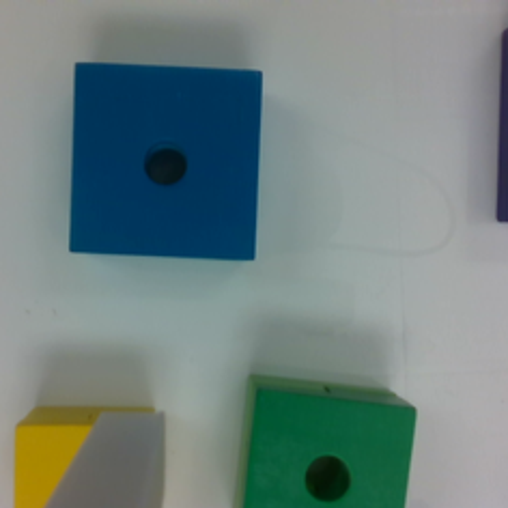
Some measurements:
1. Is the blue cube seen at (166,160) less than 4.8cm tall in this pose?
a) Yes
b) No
a)
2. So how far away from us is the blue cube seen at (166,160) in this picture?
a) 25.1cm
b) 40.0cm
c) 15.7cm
a)
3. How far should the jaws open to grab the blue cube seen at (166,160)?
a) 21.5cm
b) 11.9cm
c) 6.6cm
c)
